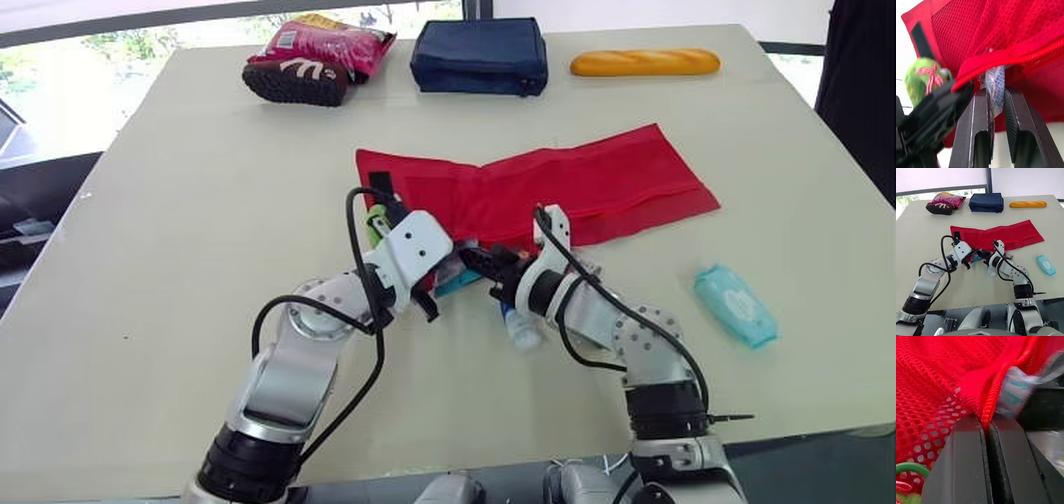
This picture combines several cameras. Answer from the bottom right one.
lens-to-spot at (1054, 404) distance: 91mm
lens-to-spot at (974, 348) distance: 132mm
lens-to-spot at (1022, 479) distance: 65mm
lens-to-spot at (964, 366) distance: 128mm
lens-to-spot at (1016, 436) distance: 76mm
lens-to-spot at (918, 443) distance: 107mm
